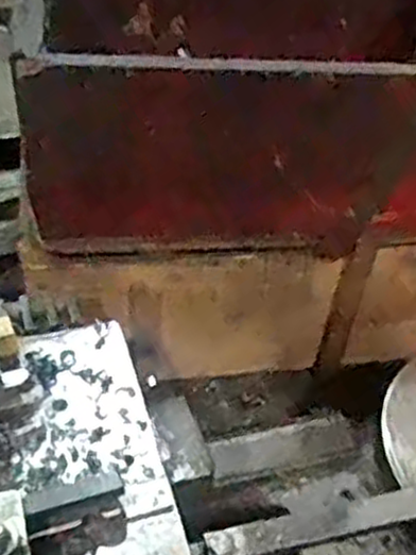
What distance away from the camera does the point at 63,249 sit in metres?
0.61

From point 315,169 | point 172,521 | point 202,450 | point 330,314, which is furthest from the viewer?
point 330,314

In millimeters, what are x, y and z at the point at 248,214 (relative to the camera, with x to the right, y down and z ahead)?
(31, -48, 626)

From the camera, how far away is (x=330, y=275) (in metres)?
0.67

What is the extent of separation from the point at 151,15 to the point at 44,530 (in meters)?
0.47

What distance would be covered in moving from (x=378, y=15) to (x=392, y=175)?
0.725 ft

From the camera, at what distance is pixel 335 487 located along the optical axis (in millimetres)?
567

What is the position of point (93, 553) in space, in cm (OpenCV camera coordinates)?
(-6.0, 14.4, 42.4)

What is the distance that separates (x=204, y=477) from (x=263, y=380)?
22.7 cm

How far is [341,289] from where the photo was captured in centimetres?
68.1

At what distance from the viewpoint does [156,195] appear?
0.61m

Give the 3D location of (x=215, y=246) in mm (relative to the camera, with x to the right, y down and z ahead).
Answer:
(6, -24, 635)

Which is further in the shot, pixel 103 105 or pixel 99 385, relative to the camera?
pixel 103 105

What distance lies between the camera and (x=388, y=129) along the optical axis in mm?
574

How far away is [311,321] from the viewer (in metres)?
0.70

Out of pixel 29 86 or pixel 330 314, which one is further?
pixel 330 314

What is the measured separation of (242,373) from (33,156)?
0.928 feet

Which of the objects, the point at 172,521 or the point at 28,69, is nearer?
the point at 172,521

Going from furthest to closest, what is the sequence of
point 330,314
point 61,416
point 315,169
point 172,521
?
point 330,314
point 315,169
point 61,416
point 172,521

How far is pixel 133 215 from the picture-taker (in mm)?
610

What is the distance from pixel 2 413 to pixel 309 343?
31.9 cm

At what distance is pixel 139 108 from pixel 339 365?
1.039 feet

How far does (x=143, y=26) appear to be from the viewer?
733 millimetres
